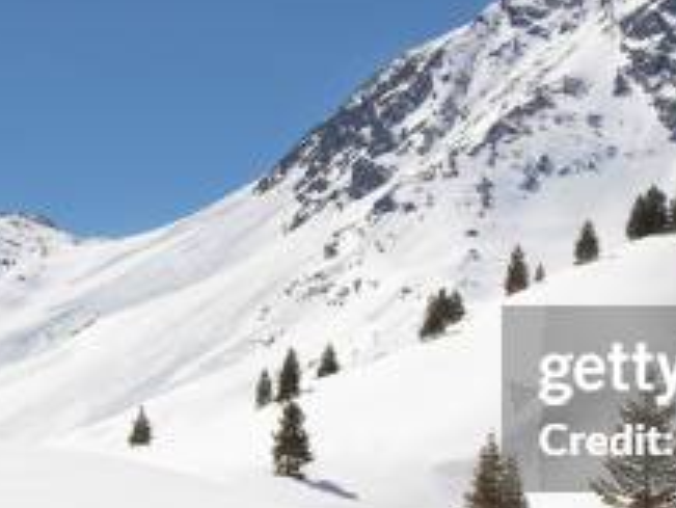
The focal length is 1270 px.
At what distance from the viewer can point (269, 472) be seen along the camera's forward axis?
75.4 meters

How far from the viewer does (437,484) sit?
7558cm

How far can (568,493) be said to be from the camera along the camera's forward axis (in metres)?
66.8

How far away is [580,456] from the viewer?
7653 cm

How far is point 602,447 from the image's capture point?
77.5 m

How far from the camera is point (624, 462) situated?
110 feet

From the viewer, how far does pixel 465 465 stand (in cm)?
7713

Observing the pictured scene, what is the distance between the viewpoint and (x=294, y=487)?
233ft

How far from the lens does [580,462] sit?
7516cm
